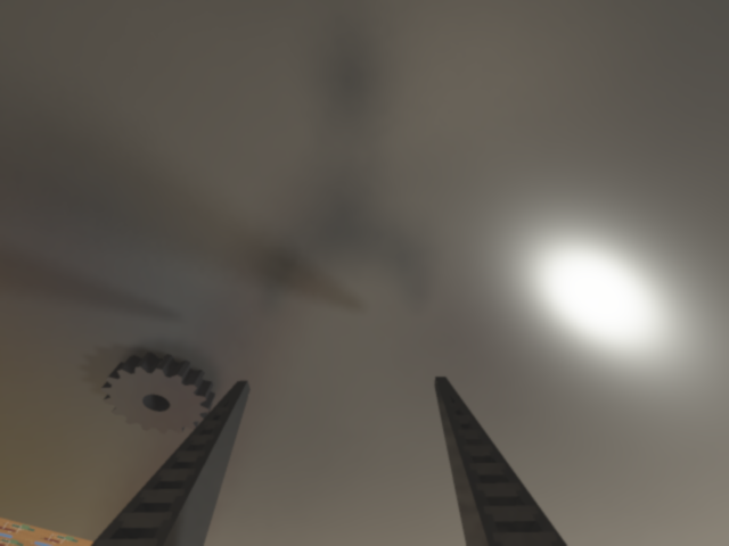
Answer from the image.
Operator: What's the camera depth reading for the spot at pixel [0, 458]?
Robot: 0.196 metres
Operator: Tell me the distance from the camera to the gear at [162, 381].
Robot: 0.153 metres
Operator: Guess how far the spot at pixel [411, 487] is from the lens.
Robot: 0.226 metres
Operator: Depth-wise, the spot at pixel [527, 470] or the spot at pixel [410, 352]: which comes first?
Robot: the spot at pixel [410, 352]
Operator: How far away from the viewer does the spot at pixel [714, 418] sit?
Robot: 0.195 metres
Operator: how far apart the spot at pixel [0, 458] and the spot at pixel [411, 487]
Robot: 0.262 metres
